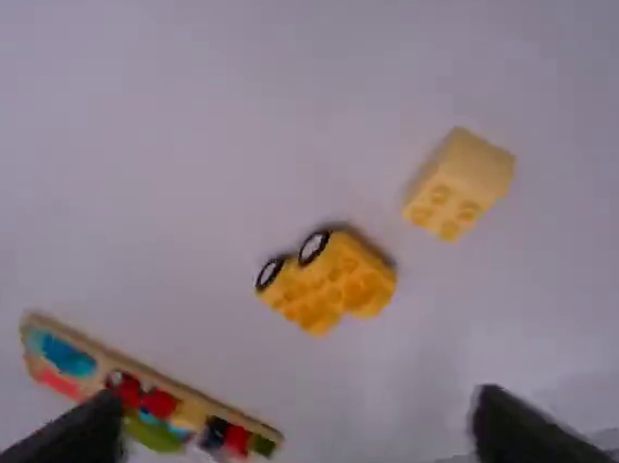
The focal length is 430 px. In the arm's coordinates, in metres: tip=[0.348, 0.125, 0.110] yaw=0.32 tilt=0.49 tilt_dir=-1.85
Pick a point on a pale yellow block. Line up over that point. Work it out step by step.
Pale yellow block: at (468, 173)
Where the gripper would land: (394, 92)
Gap right in the picture: about 0.038 m
Gap up in the picture: about -0.024 m
Picture right, in the arm's axes = (cos(yaw), sin(yaw)) = (cos(0.32), sin(0.32)) = (0.949, 0.315)
Picture up, in the arm's axes = (-sin(yaw), cos(yaw)) = (-0.315, 0.949)
Move = gap right * picture right + gap up * picture up = 0.038 * (0.949, 0.315) + (-0.024) * (-0.315, 0.949) = (0.044, -0.011) m
Goal = tip + move = (0.348, 0.125) + (0.044, -0.011) = (0.392, 0.114) m
Distance to move = sqrt(0.044^2 + (-0.011)^2) = 0.045 m
Lined up to begin with (within 0.02 m)? 0.045 >= 0.02, so no
